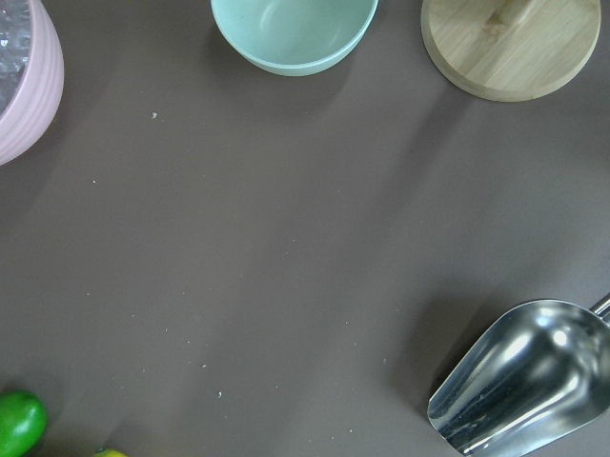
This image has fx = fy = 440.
Query: How far does the spot at (282, 255) lie from the point of view of this shot? In m, please.
Result: I'd say 0.384 m.
Query: Camera-to-spot at (445, 432) range? In m, please.
Result: 0.351 m or so.
Query: Order the spot at (463, 412) and the spot at (95, 92) by distance to the camera: which is closest?
Result: The spot at (463, 412) is closer to the camera.
Query: Guess how far the spot at (198, 286) is from the lens. In m, please.
Result: It's roughly 0.387 m from the lens.
Query: What's the distance from my viewpoint to the spot at (126, 415)? In m, please.
Result: Estimated at 0.380 m.
Query: Tell me if the spot at (435, 235) is beyond 0.6 m from the camera. Reply YES or NO.
Result: NO
